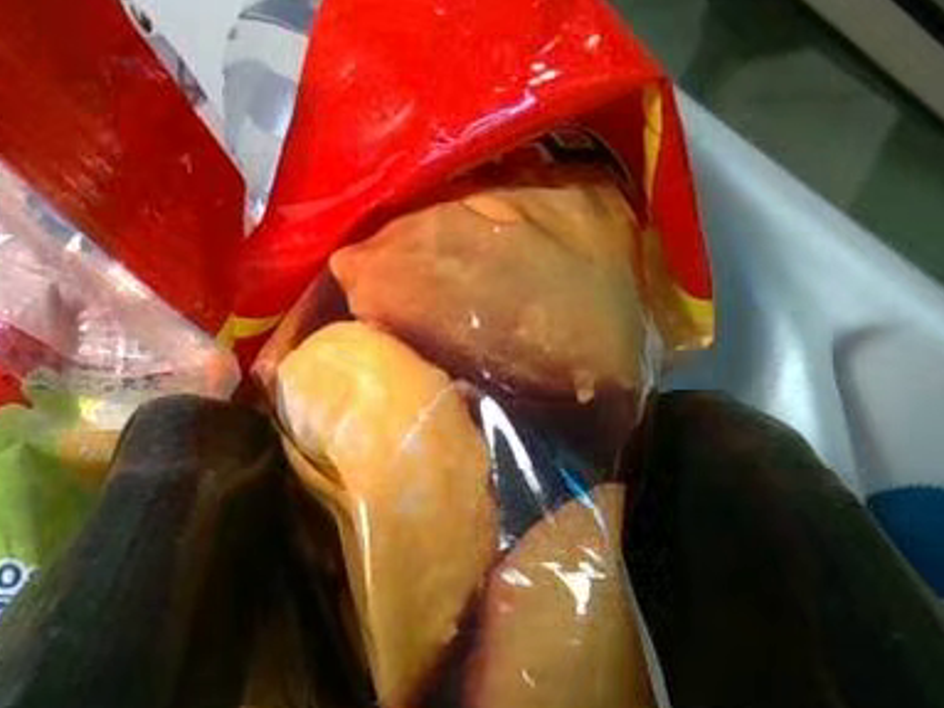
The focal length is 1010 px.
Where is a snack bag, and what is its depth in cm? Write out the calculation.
Location: (474, 250)
Endpoints: (253, 370), (639, 402)
Size in the image = √((639 - 253)² + (402 - 370)²) = 387 px
Real size ≈ 3.2 cm
Depth = focal length × real size / size in the image = 1010 × 3.2 / 387 = 8.4 cm
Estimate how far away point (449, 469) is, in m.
0.073
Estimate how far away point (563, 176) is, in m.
0.087
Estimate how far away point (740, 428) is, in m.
0.085
